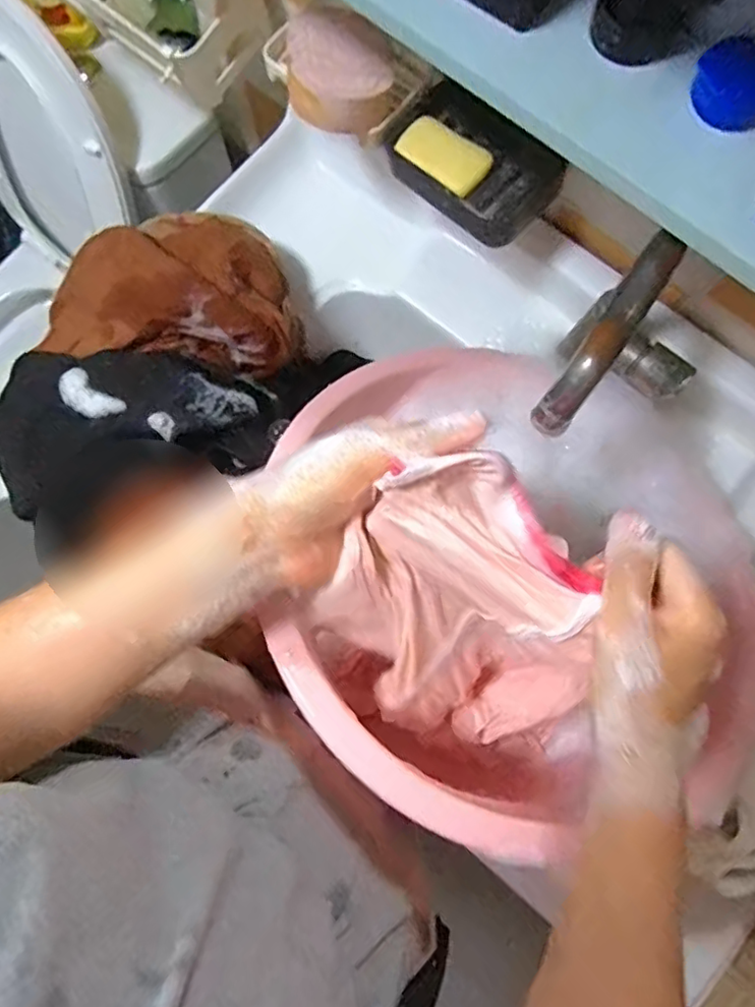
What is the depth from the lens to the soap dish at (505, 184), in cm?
50.8
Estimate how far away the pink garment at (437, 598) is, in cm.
38.4
